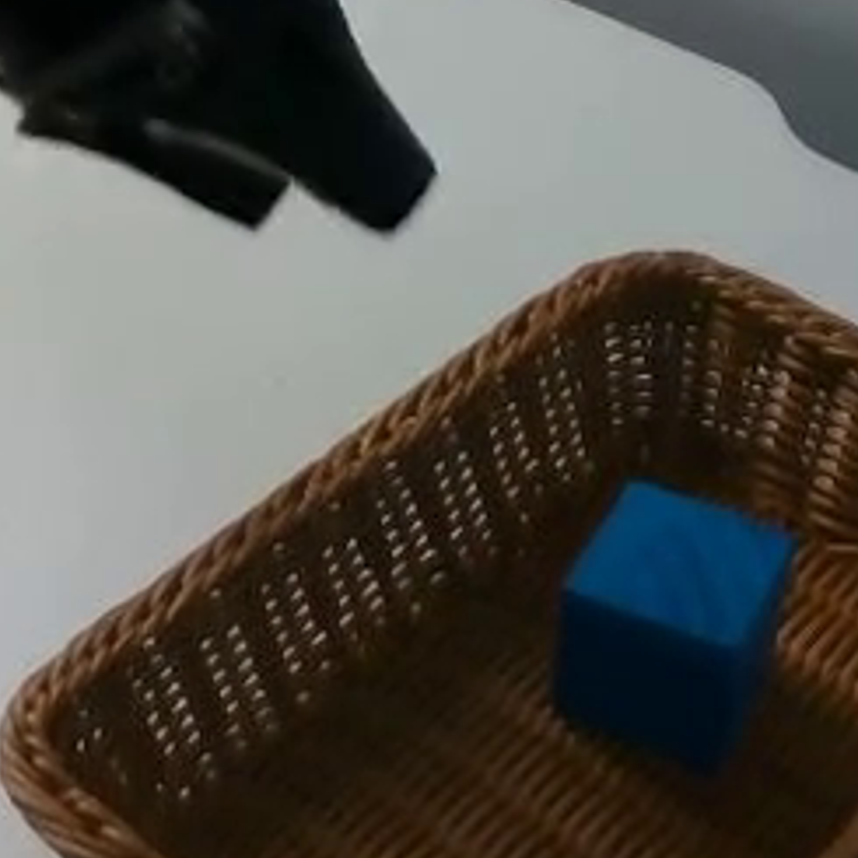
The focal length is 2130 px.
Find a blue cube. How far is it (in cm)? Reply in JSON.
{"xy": [670, 614], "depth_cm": 57.0}
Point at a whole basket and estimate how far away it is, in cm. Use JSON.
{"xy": [400, 821], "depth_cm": 58.8}
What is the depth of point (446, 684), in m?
0.626
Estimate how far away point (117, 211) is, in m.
0.816
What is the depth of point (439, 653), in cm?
63.5
